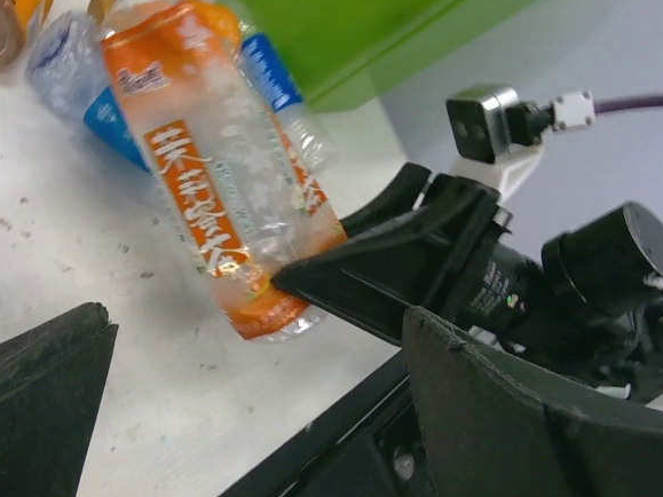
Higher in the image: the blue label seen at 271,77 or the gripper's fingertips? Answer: the blue label seen at 271,77
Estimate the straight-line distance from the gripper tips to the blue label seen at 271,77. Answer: ~353mm
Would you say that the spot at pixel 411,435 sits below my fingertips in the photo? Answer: yes
